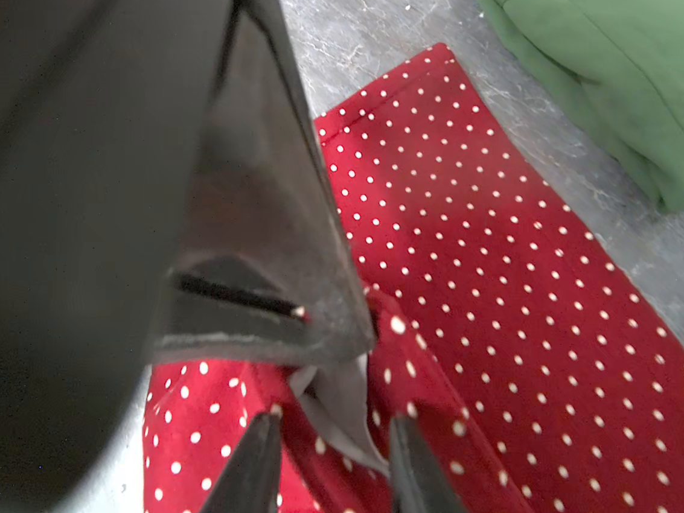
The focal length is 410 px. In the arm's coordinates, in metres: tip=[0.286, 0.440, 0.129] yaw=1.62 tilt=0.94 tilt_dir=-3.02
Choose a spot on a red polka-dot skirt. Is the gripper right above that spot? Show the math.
Red polka-dot skirt: at (600, 456)
Going straight down, the gripper lands at: (361, 425)
Offset right in the picture ≈ 0.105 m
Offset up in the picture ≈ -0.010 m
Picture right, in the arm's axes = (cos(yaw), sin(yaw)) = (cos(1.62), sin(1.62)) = (-0.049, 0.999)
Picture up, in the arm's axes = (-sin(yaw), cos(yaw)) = (-0.999, -0.049)
Move = offset right * picture right + offset up * picture up = 0.105 * (-0.049, 0.999) + (-0.010) * (-0.999, -0.049) = (0.005, 0.105) m
New position = tip + move = (0.286, 0.440) + (0.005, 0.105) = (0.291, 0.545) m
Distance to move = sqrt(0.005^2 + 0.105^2) = 0.105 m
Lined up (within 0.02 m)? 0.105 >= 0.02, so no
